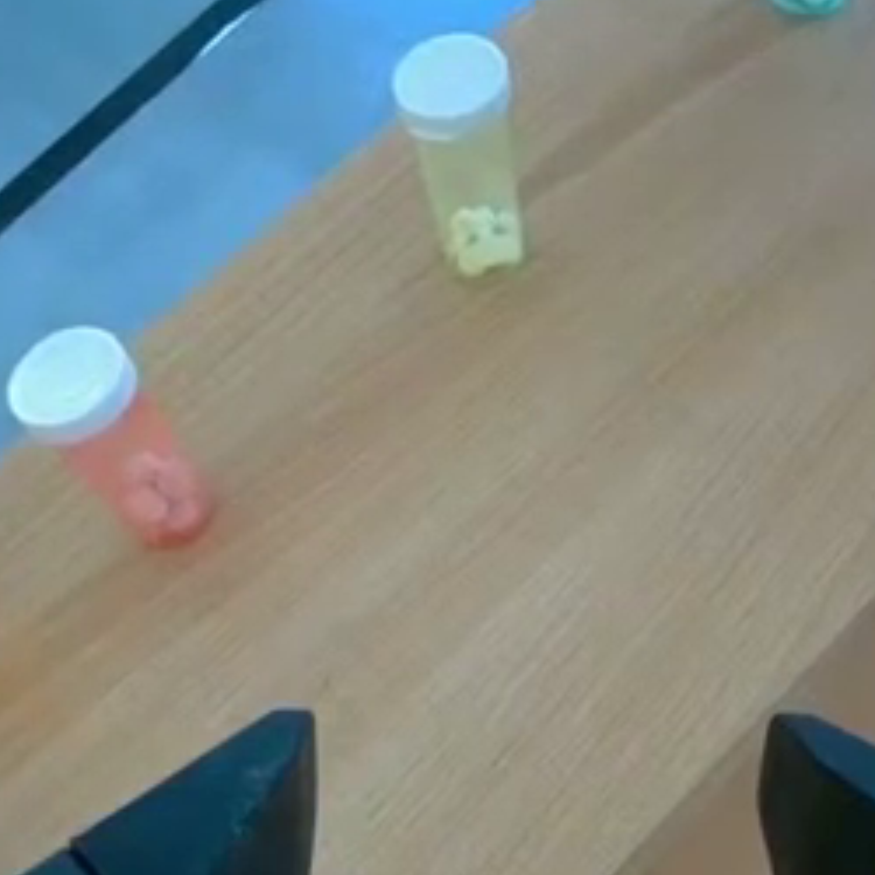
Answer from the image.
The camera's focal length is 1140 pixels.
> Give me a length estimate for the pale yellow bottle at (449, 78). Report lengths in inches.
~2.4 in
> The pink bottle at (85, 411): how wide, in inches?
~0.9 in
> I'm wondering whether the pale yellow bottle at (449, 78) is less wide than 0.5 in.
no
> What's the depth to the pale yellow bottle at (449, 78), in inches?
~10.2 in
